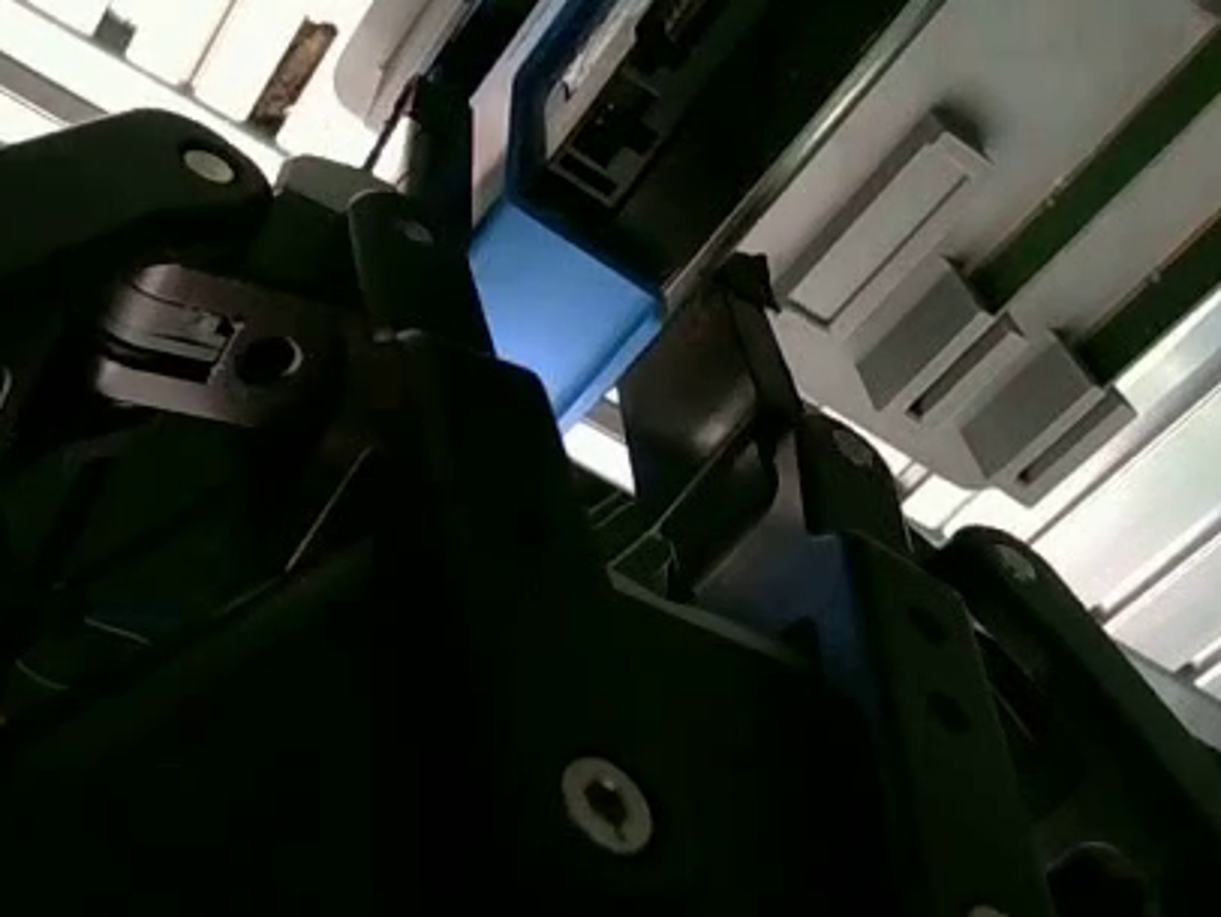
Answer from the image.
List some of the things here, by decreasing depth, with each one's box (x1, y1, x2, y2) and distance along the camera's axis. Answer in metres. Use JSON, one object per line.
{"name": "gray metal block", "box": [962, 337, 1131, 502], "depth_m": 0.284}
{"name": "gray metal block", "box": [857, 259, 992, 409], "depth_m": 0.279}
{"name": "gray metal block", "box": [779, 111, 989, 331], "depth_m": 0.271}
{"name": "light blue plastic object", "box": [469, 201, 662, 430], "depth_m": 0.127}

